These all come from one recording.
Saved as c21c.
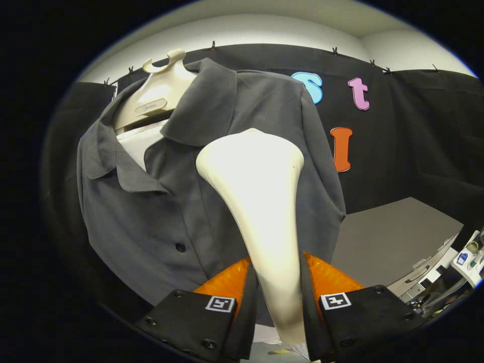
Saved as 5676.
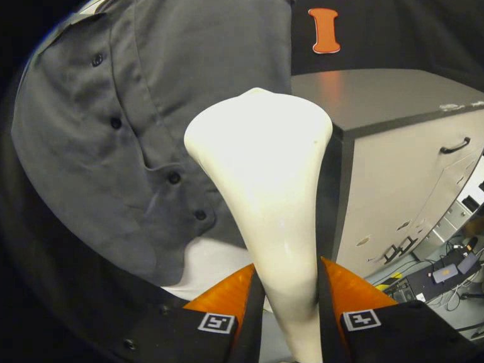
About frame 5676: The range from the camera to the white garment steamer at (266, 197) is 4.5 in.
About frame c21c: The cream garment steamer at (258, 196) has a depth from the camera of 4.7 in.
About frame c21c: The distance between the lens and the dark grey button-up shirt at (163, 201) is 7.5 in.
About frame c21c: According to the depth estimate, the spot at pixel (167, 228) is 7.8 in from the camera.
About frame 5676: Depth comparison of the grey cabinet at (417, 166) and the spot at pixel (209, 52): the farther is the grey cabinet at (417, 166).
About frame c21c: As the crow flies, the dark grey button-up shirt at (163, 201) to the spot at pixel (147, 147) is 3.2 in.
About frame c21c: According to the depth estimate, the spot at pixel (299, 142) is 8.1 in from the camera.
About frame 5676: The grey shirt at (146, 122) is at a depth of 8.3 in.
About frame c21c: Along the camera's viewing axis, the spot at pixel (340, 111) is 33.2 in out.
